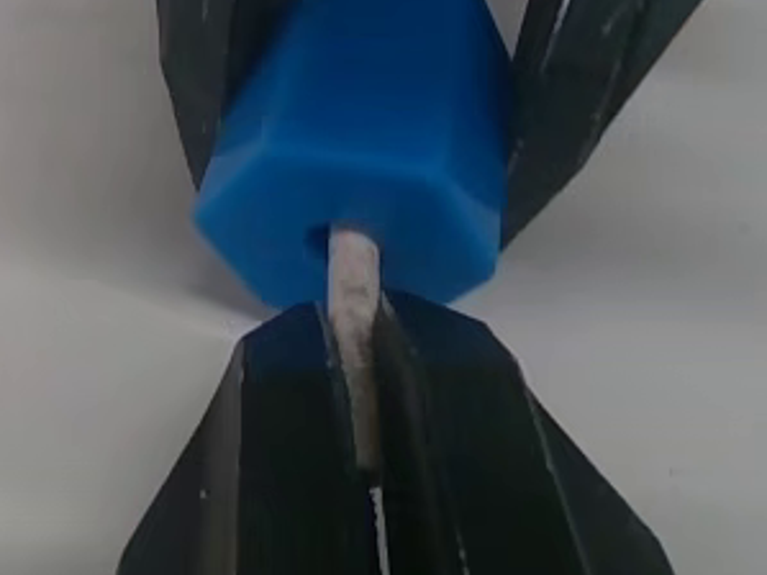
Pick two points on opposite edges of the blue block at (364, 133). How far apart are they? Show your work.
Real size ≈ 3.0 cm
Opposite edges: (223, 125), (505, 142)
Size in pixels = sqrt((505 - 223)^2 + (142 - 125)^2) = 283 px
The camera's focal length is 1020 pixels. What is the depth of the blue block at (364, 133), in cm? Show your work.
Distance from the camera = focal length * real size / size in pixels = 1020 * 3.0 / 283 = 10.8 cm
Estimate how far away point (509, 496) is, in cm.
6.5
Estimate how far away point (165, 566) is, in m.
0.07
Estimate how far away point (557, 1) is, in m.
0.10
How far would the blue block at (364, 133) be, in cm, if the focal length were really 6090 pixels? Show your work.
Distance from the camera = focal length * real size / size in pixels = 6090 * 3.0 / 283 = 64.6 cm
